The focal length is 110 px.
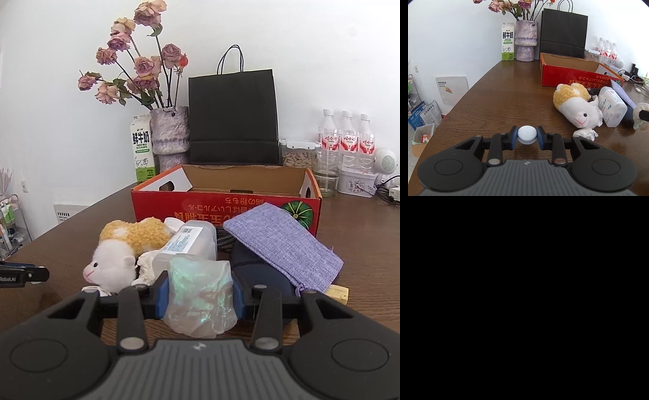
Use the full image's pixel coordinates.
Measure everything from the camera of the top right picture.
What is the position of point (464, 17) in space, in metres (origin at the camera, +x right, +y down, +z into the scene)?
(-0.463, -0.608, 0.549)

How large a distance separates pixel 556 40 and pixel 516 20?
289 mm

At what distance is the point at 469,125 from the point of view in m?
0.203

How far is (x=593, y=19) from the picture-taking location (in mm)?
499

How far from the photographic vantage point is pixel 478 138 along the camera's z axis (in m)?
0.088

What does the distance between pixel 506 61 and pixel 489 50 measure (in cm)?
20.6

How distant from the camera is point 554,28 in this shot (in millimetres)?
498

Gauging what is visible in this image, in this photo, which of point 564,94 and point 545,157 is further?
point 564,94

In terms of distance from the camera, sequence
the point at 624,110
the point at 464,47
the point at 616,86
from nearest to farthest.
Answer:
the point at 624,110 → the point at 616,86 → the point at 464,47

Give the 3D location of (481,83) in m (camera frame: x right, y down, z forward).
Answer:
(-0.156, -0.059, 0.360)

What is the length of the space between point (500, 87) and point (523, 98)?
95 millimetres

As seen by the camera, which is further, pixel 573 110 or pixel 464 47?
pixel 464 47

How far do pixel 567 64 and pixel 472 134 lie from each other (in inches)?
20.20

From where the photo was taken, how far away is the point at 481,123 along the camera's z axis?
21.0 centimetres

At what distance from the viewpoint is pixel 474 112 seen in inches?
9.33

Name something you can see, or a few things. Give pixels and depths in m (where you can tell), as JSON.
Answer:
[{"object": "milk carton", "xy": [507, 42], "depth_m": 0.571}, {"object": "black paper bag", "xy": [563, 34], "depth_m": 0.511}, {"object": "open red cardboard box", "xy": [566, 75], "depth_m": 0.324}, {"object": "small white ribbed cap", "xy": [527, 135], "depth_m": 0.126}, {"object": "clear labelled jar", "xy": [611, 107]}]

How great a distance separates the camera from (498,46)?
0.673 metres

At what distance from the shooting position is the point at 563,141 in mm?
86
